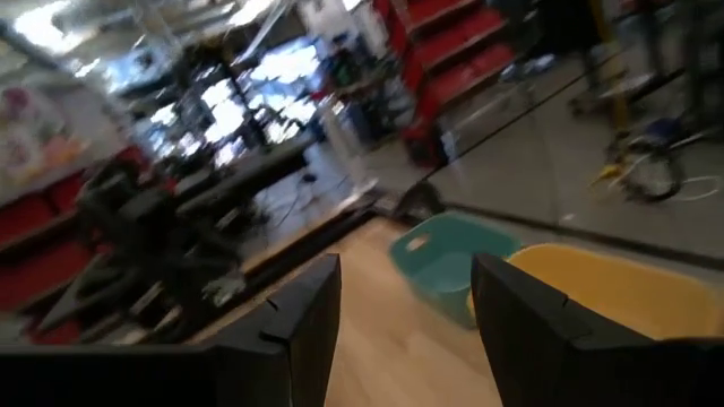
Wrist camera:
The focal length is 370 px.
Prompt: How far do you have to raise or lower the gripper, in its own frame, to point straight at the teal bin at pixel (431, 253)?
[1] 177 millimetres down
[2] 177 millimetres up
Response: 1

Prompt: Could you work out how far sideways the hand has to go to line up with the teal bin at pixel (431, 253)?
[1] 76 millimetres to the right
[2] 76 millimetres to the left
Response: 1

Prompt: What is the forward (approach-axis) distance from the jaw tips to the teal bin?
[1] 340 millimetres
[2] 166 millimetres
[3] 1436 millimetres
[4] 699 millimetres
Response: 1

